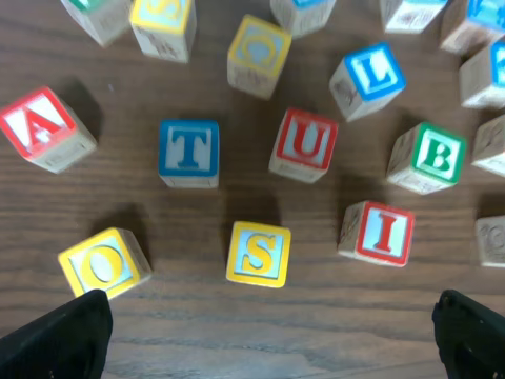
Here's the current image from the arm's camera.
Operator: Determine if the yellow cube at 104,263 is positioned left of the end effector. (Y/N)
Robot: Y
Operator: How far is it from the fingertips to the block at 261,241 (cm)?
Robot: 8.0
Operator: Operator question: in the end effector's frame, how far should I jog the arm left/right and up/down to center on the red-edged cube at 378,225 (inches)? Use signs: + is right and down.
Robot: [+2.3, +1.0]
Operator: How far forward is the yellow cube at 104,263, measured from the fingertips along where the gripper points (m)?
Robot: 0.060
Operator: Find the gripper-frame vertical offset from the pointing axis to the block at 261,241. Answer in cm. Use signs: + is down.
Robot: +2.9
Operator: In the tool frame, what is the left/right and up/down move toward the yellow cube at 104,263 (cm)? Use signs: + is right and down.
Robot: [-7.8, +3.2]
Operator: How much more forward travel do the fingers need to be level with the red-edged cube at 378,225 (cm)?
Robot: 8.7
